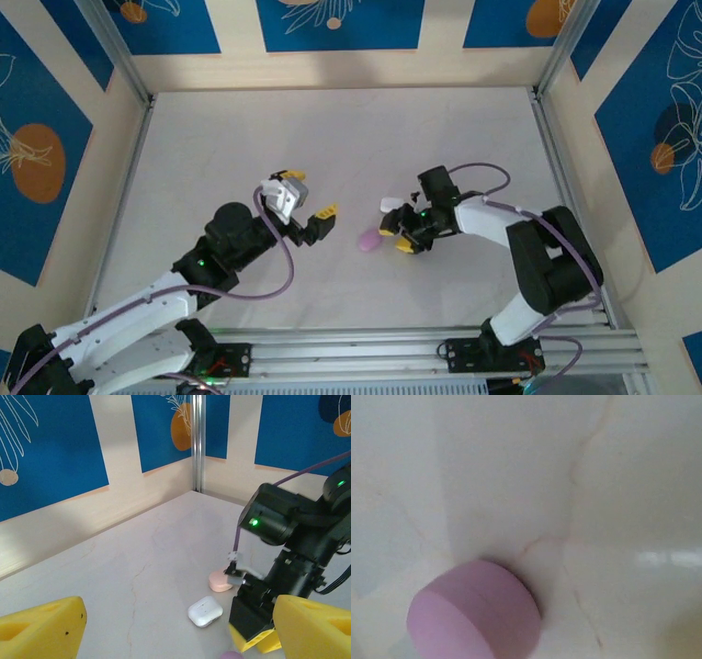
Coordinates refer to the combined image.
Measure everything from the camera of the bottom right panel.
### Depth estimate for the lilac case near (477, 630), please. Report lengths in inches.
4

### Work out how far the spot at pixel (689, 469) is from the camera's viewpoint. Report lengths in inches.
3

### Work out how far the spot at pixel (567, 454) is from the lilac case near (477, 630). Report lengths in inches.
2

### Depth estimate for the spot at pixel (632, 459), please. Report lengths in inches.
3

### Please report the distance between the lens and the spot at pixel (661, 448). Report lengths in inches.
3

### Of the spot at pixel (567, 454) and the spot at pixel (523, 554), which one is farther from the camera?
spot at pixel (523, 554)

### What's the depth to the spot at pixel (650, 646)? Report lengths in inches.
4

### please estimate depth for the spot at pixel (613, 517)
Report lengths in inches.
3

